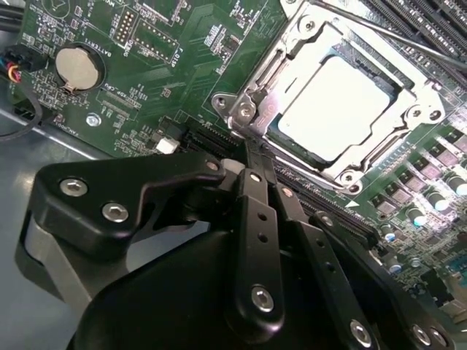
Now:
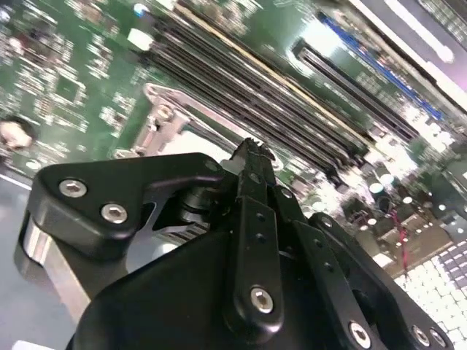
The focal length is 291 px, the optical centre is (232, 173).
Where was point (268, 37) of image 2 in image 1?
out of view
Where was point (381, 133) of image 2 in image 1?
out of view
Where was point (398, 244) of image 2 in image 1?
out of view
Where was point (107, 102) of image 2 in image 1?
[219, 17]
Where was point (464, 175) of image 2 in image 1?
out of view
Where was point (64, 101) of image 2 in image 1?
[154, 16]
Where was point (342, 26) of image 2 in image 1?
out of view
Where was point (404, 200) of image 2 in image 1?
out of view
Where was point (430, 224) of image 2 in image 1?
out of view
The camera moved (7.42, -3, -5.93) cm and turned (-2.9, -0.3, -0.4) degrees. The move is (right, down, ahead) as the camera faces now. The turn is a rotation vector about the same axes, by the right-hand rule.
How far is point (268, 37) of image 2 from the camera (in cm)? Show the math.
Same point in image 1: out of view, so can't triangulate
Depth by eye ≈ 15.5 cm
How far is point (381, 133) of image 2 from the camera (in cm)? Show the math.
Same point in image 1: out of view, so can't triangulate
Depth by eye ≈ 18.1 cm
